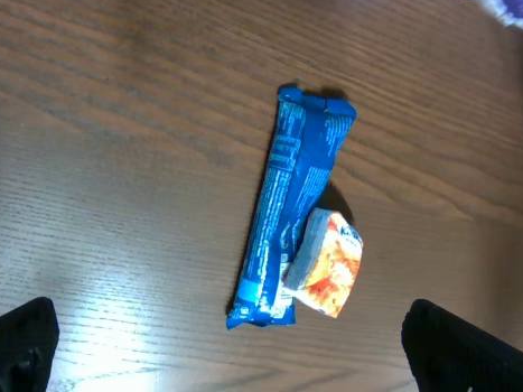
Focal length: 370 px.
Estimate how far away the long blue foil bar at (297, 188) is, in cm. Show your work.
Real size ≈ 18.7 cm
Endpoints: (266, 325), (319, 96)
Size in the image = √((319 - 266)² + (325 - 96)²) = 235 px
Depth = focal length · real size / size in the image = 370 · 18.7 / 235 = 29.4 cm
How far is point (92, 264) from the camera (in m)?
0.274
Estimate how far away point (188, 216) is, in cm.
28.5
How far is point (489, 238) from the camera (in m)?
0.381
